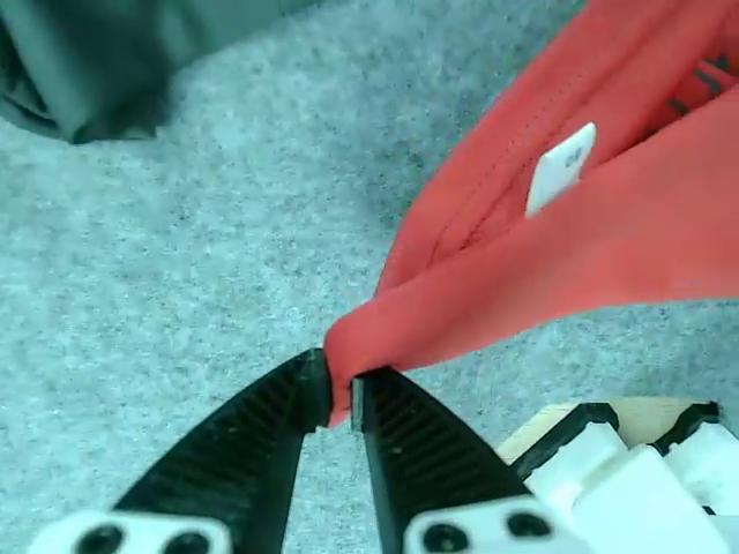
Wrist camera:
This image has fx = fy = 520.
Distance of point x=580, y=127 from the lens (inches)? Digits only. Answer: 5.4
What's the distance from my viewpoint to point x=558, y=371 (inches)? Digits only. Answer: 7.9
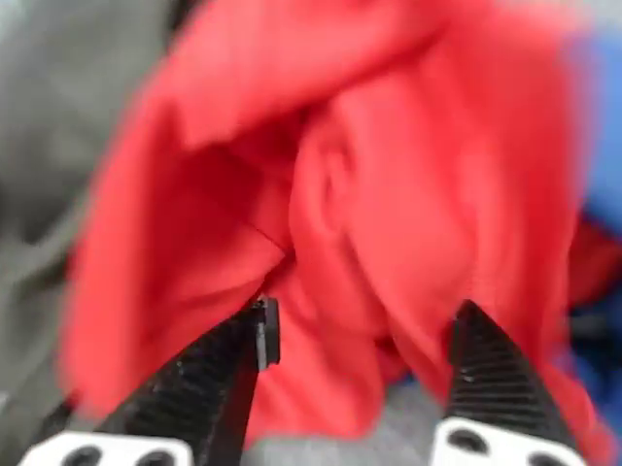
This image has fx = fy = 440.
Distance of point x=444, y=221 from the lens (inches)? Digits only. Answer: 4.6
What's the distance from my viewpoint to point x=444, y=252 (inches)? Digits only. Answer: 4.6
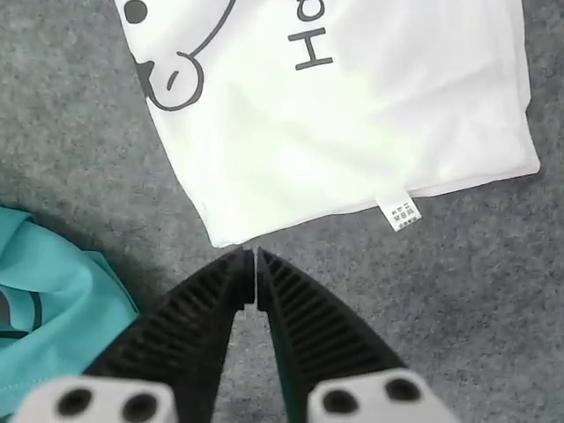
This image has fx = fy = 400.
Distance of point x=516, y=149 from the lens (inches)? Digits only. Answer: 6.8
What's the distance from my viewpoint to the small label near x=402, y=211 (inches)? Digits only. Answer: 7.2
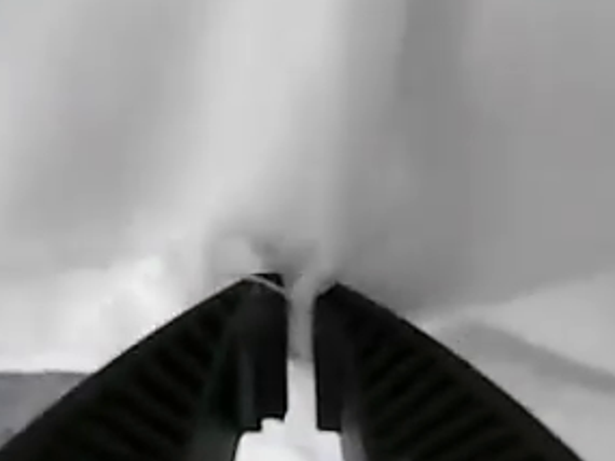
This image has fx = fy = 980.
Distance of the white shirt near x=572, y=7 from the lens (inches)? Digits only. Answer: 4.9
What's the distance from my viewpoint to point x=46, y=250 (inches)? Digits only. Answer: 5.4
